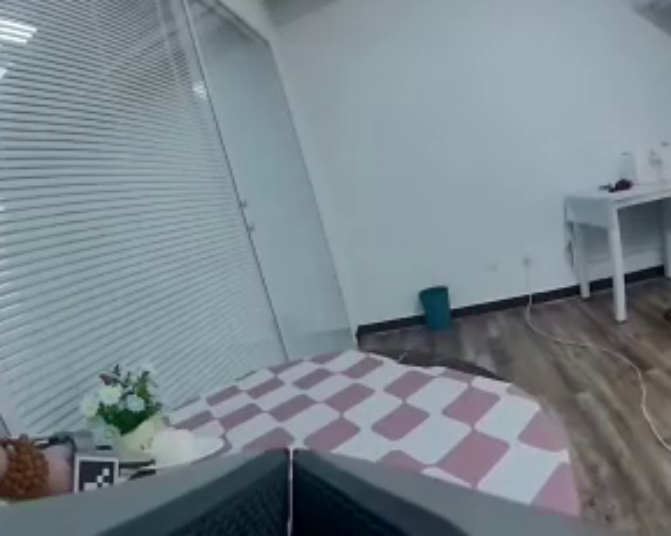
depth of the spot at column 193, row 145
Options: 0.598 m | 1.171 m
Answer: 1.171 m
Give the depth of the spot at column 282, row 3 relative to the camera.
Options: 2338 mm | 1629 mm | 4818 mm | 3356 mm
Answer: 2338 mm
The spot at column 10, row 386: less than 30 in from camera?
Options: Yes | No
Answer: Yes
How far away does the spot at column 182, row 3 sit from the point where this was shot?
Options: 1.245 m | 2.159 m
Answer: 1.245 m
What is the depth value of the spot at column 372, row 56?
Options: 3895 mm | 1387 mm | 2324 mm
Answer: 2324 mm
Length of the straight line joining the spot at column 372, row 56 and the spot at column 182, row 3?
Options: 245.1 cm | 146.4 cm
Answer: 146.4 cm
